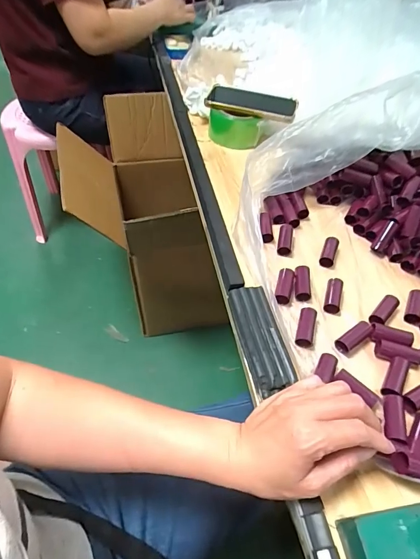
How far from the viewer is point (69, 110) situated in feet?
3.113

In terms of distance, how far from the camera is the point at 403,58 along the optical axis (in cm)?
100.6

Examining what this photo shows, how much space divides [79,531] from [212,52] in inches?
43.23

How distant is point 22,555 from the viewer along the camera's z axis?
20.5 centimetres

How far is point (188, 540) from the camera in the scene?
1.409 ft

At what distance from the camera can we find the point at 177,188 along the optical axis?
103.6 cm

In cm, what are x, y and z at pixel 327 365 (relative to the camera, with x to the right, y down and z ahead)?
(13.1, 9.6, 40.2)

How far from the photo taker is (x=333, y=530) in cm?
32.1

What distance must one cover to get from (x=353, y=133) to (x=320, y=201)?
112 millimetres

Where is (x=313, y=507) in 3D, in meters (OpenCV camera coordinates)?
(0.090, 0.198, 0.314)

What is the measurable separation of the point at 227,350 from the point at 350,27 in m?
0.899

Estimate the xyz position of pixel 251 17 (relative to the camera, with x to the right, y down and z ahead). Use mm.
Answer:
(131, -820, 1127)

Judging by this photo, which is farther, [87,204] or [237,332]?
[87,204]

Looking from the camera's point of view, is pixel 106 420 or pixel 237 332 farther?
pixel 237 332

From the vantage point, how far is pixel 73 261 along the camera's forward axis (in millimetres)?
1255

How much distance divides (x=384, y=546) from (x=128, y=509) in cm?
26.6

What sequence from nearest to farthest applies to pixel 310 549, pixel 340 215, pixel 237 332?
pixel 310 549 < pixel 237 332 < pixel 340 215

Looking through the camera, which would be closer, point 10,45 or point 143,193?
point 10,45

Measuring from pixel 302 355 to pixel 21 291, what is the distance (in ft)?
3.673

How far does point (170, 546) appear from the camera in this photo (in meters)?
0.413

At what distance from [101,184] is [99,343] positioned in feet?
1.575

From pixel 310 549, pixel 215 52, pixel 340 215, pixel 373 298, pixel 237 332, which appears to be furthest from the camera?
pixel 215 52

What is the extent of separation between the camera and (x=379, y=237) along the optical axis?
1.752 ft
